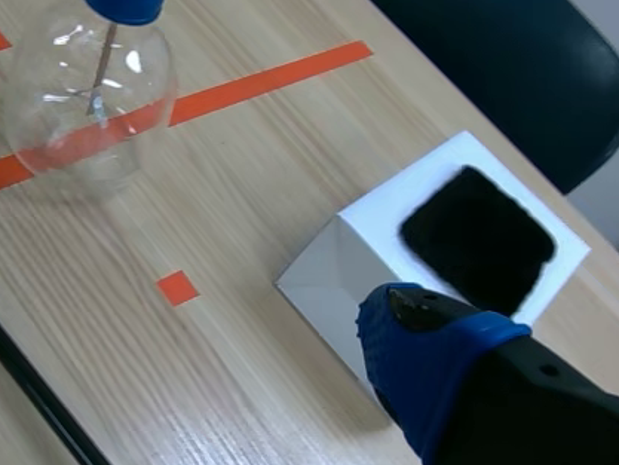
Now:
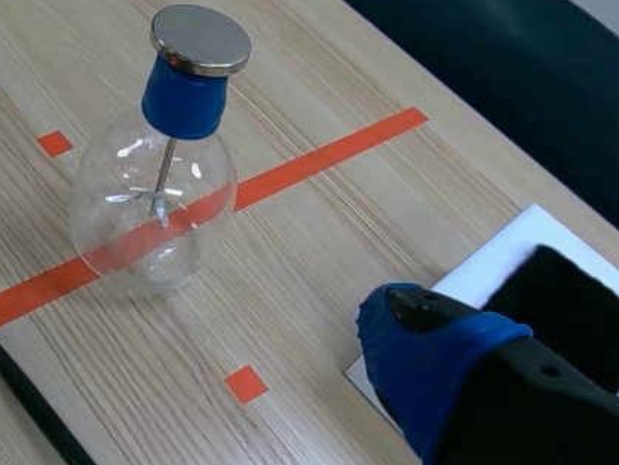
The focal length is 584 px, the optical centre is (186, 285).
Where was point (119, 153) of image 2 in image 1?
[56, 41]
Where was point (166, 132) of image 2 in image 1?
[106, 16]
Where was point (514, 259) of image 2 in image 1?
[441, 177]
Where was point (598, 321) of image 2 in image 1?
[513, 238]
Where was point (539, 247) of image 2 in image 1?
[465, 167]
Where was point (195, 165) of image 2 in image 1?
[135, 56]
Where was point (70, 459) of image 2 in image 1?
out of view
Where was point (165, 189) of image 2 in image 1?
[103, 81]
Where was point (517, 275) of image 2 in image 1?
[442, 192]
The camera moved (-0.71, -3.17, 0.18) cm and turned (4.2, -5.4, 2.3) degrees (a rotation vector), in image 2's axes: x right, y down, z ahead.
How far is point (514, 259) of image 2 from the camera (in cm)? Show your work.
Same point in image 1: (441, 177)
Lens distortion: small
Corrected for the turn = (441, 177) rotated by (-4.2, 5.4, -2.3) degrees = (502, 205)
Disparity in y = 205 − 259 = -54 px
Pixels from centre = 205 − 285 = -80 px
Depth = (focal length × move down − pixels from centre × move ahead) ÷ disparity = (584 × (-3.17) − (-80) × 0.18) ÷ (-54) = (-1851.28 − (-14.4)) ÷ (-54) = -1836.88 ÷ (-54) = 34.0 cm
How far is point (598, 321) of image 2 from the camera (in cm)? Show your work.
Same point in image 1: (513, 238)
Lens distortion: too large to triangulate
Depth ≈ 31.8 cm
